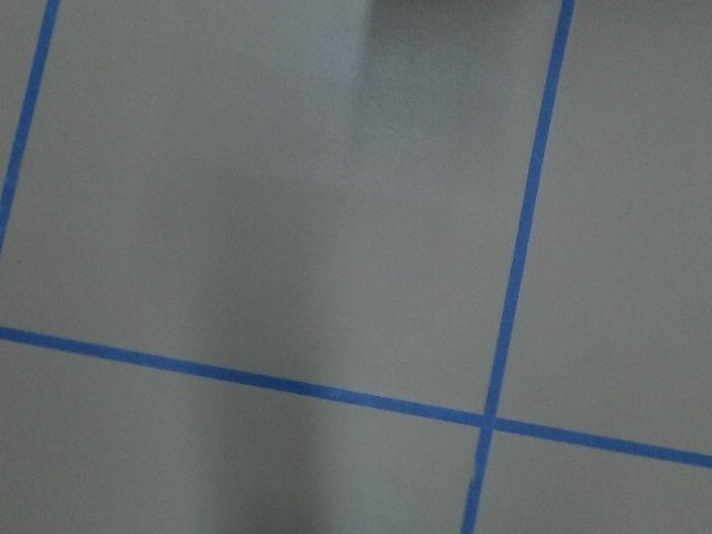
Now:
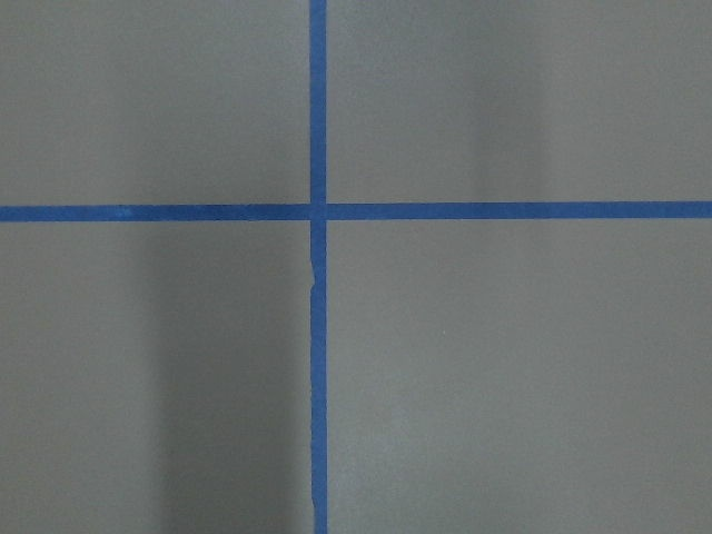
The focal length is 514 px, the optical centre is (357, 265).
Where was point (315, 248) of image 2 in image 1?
[476, 448]
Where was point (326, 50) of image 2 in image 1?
[514, 300]
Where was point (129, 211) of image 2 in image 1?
[337, 391]
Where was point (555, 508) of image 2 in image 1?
out of view
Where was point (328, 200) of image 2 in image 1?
[497, 415]
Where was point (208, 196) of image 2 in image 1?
[402, 391]
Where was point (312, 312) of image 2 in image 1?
[464, 497]
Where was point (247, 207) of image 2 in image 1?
[431, 405]
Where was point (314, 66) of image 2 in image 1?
[503, 309]
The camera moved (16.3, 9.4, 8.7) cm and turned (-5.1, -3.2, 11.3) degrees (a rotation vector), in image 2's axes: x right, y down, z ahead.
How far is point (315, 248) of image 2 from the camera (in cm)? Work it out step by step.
Match in image 1: (476, 448)
Lens distortion: small
With the camera's turn undone = (476, 448) rotated by (5.1, 3.2, -11.3) degrees = (532, 372)
Disparity in x = 532 - 315 = 217 px
Pixels from centre = 532 - 357 = 175 px
Depth = (focal length · move right - pixels from centre · move ahead) / disparity = (514 · 16.3 - 175 · 8.7) / 217 = (8378.2 - 1522.5) / 217 = 6855.7 / 217 = 31.6 cm
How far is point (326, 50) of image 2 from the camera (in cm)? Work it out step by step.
Match in image 1: (514, 300)
Lens distortion: small
With the camera's turn undone = (514, 300) rotated by (5.1, 3.2, -11.3) degrees = (545, 220)
Disparity in x = 545 - 326 = 219 px
Pixels from centre = 545 - 357 = 188 px
Depth = (focal length · move right - pixels from centre · move ahead) / disparity = (514 · 16.3 - 188 · 8.7) / 219 = (8378.2 - 1635.6) / 219 = 6742.6 / 219 = 30.8 cm
